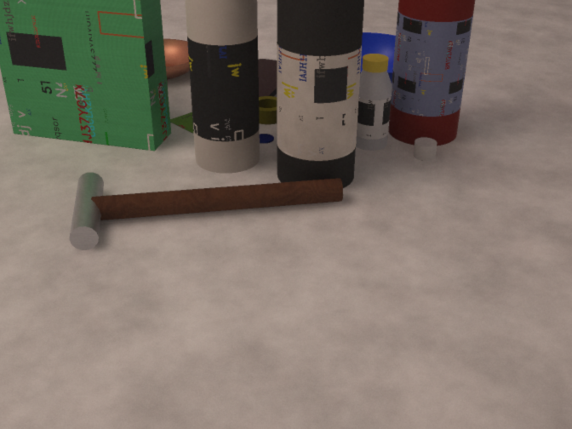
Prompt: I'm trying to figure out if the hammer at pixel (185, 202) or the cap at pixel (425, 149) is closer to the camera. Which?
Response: The hammer sits closer.

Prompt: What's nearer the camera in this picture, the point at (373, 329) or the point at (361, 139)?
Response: I'd say the point at (373, 329).

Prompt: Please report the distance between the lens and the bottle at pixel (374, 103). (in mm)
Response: 861 mm or so.

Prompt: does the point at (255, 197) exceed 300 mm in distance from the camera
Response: yes

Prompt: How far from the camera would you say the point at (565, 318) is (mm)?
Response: Estimated at 619 mm.

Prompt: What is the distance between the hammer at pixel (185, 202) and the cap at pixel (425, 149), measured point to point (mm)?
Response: Close to 297 mm.

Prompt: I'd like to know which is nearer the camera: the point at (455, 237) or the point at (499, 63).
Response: Looks like the point at (455, 237).

